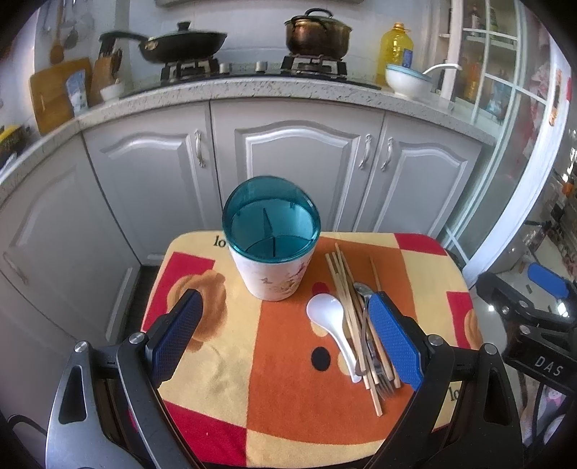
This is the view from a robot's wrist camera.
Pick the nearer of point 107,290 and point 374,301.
Point 374,301
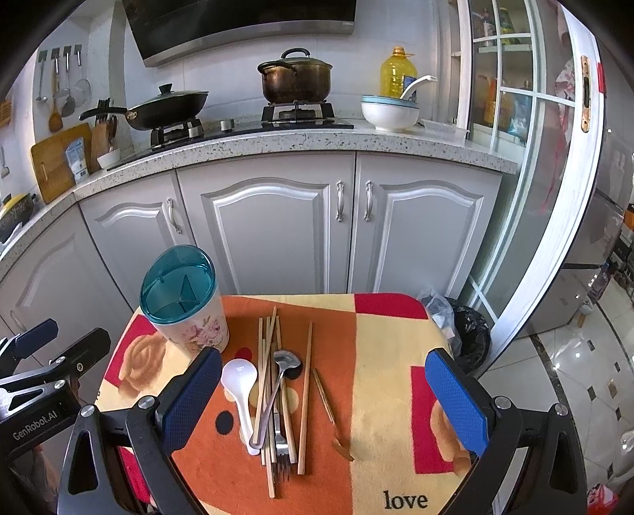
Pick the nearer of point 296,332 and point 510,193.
Point 296,332
